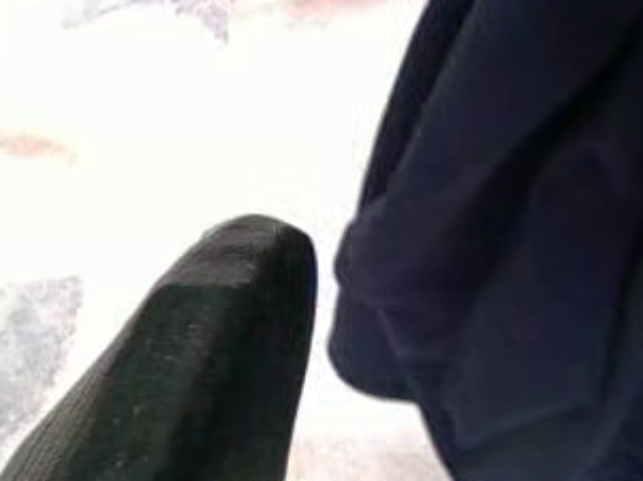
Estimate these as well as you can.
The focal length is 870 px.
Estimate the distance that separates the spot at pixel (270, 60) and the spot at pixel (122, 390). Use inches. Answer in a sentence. The vector from the spot at pixel (270, 60) to the spot at pixel (122, 390) has a length of 35.0 inches.
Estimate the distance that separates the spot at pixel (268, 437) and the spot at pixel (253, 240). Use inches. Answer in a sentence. The vector from the spot at pixel (268, 437) to the spot at pixel (253, 240) has a length of 0.8 inches.
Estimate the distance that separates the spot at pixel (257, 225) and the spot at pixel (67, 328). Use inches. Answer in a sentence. The vector from the spot at pixel (257, 225) to the spot at pixel (67, 328) has a length of 30.5 inches.
